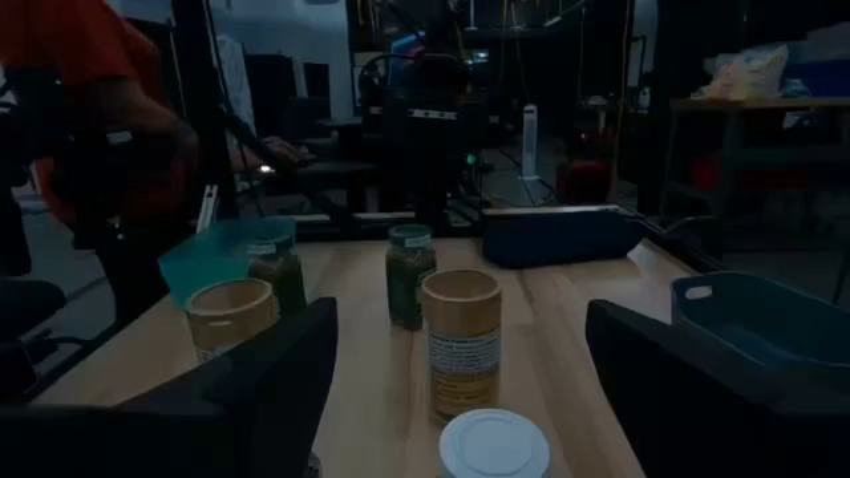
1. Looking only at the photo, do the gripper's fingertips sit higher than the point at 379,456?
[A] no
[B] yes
[B]
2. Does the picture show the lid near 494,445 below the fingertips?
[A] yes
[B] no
[A]
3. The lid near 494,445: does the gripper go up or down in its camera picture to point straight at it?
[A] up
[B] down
[B]
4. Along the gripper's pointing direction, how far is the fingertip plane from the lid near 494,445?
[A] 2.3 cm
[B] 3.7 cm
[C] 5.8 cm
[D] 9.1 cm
[B]
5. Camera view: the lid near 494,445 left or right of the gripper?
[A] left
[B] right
[B]
